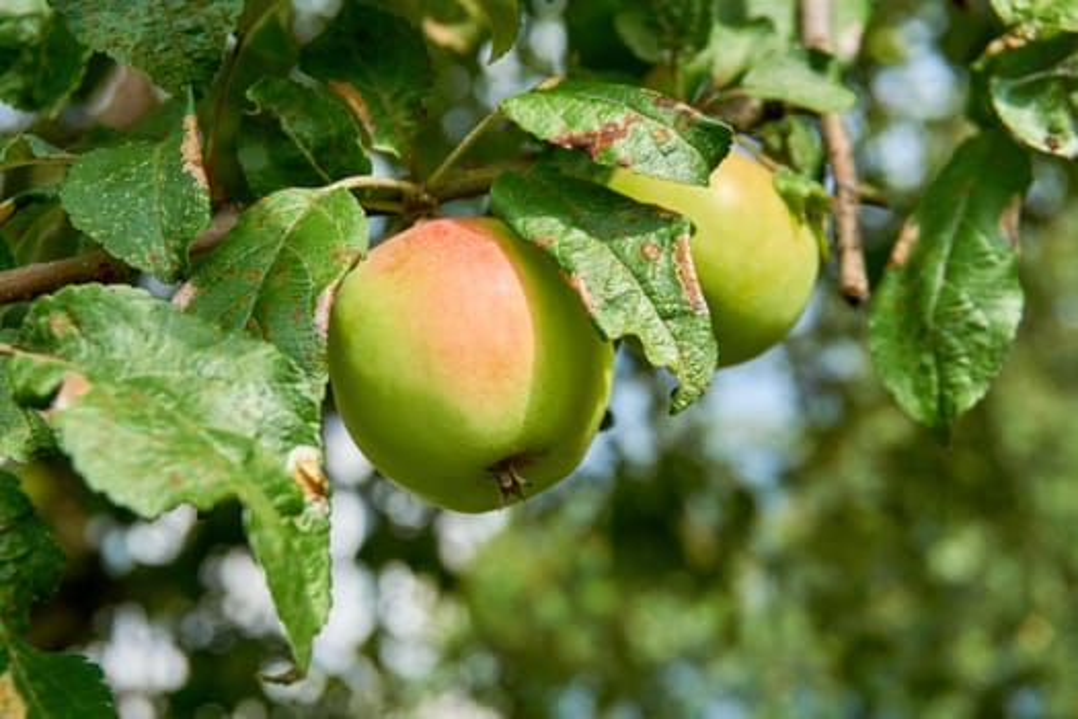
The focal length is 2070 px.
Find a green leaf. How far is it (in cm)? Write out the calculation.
Position in the image: (185, 426)
Endpoints: (42, 298), (325, 553)
Size in the image = √((325 − 42)² + (553 − 298)²) = 381 px
Physical size ≈ 8.1 cm
Distance from the camera = focal length × physical size ÷ size in the image = 2070 × 8.1 ÷ 381 = 44.0 cm
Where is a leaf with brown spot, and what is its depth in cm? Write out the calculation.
Position in the image: (953, 286)
Endpoints: (918, 420), (992, 132)
Size in the image = √((992 − 918)² + (420 − 132)²) = 297 px
Physical size ≈ 8.7 cm
Distance from the camera = focal length × physical size ÷ size in the image = 2070 × 8.7 ÷ 297 = 60.6 cm
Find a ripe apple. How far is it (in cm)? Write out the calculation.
Position in the image: (467, 364)
Endpoints: (382, 243), (551, 483)
Size in the image = √((551 − 382)² + (483 − 243)²) = 294 px
Physical size ≈ 7.3 cm
Distance from the camera = focal length × physical size ÷ size in the image = 2070 × 7.3 ÷ 294 = 51.4 cm
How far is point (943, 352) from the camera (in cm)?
59.9
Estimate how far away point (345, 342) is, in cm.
51.8
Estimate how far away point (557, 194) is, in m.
0.512
